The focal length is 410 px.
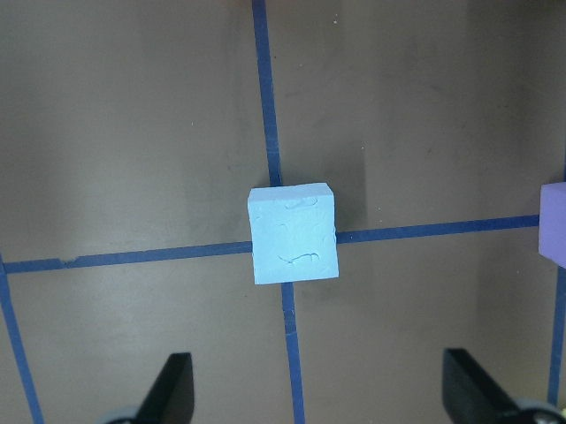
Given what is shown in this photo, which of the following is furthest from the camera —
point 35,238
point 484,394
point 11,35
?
point 35,238

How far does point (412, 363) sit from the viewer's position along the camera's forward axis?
0.373 meters

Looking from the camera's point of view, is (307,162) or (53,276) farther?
(53,276)

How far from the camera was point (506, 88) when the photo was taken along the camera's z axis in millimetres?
316

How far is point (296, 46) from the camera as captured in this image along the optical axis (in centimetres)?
30.9

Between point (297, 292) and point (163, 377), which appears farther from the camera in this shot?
point (297, 292)

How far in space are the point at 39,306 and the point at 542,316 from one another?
44.3 centimetres

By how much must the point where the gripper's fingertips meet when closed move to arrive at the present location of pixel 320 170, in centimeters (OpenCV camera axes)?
(1.7, -9.1, 17.1)

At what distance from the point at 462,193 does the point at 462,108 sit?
0.222 feet

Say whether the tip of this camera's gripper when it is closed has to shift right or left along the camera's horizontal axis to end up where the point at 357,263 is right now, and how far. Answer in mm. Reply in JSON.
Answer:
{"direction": "right", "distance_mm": 50}

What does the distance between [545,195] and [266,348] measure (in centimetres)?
26.6

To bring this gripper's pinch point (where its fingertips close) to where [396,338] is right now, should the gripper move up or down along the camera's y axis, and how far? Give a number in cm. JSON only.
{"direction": "down", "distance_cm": 5.6}

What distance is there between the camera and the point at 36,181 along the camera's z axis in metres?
0.333

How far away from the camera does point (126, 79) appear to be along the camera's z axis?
31.5 centimetres

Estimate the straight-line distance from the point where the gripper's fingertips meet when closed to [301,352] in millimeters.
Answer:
222

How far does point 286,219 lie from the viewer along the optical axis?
0.280 metres

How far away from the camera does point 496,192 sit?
1.101 ft

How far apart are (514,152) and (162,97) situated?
281mm

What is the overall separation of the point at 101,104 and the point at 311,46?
0.168 m

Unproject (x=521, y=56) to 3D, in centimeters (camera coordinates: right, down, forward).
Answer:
(17.9, -11.8, 31.0)

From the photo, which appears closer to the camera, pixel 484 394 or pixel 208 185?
pixel 484 394

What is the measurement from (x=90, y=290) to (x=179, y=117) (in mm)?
170

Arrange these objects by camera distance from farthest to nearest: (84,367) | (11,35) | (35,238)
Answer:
1. (84,367)
2. (35,238)
3. (11,35)

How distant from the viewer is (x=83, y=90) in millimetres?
317

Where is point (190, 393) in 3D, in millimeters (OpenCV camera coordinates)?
(-33, 63, 142)

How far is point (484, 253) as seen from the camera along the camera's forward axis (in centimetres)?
34.8

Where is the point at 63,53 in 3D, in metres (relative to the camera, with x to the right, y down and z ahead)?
(-0.168, -0.120, 0.310)
